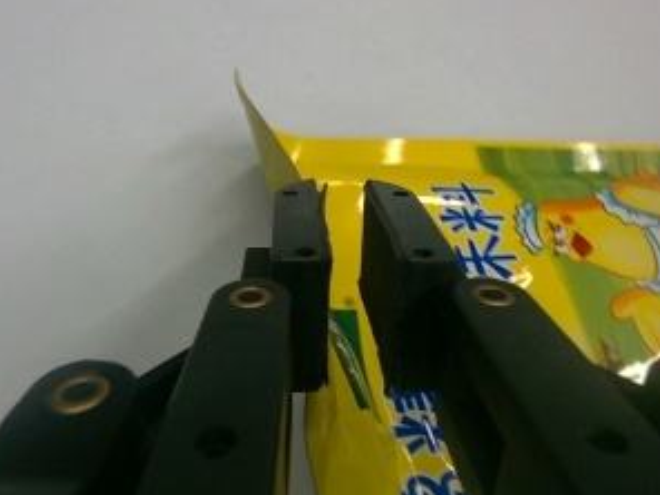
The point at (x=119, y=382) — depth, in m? 0.059m
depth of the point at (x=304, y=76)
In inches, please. 6.8in
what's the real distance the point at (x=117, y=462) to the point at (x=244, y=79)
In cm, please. 14.1cm
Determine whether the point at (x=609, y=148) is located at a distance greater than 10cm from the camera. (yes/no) yes
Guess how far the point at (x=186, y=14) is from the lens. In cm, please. 17.5cm
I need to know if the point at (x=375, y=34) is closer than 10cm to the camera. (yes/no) no
